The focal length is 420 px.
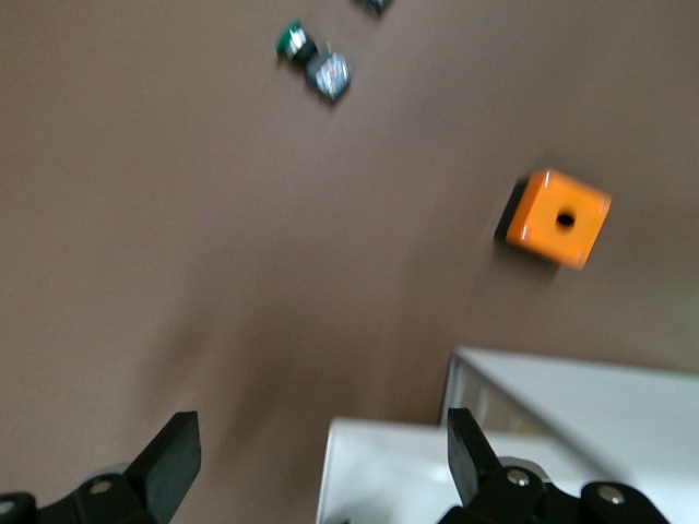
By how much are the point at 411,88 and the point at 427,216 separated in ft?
0.462

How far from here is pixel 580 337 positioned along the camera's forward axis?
1.673 ft

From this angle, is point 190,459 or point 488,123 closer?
point 190,459

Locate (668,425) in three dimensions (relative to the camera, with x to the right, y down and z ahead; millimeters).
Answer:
(242, 124, 320)

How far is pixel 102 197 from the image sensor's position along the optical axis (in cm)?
44.3

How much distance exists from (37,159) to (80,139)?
0.159ft

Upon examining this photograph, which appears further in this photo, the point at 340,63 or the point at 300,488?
the point at 300,488

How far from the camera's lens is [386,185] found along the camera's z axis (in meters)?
0.470

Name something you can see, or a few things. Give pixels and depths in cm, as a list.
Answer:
- orange block (557, 216): 43.4 cm
- green button (294, 42): 41.6 cm

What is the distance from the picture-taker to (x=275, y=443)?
487mm

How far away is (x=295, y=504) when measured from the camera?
1.634 feet

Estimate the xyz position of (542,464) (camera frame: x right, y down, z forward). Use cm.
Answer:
(11.7, 12.3, 25.7)

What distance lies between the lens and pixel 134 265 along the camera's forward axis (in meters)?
0.453

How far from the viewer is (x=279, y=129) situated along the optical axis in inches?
17.82

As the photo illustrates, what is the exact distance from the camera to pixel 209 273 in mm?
461

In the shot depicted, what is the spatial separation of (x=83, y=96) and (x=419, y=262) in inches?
15.60

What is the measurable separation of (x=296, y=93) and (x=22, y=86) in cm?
27.6

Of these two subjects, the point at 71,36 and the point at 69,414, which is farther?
the point at 69,414
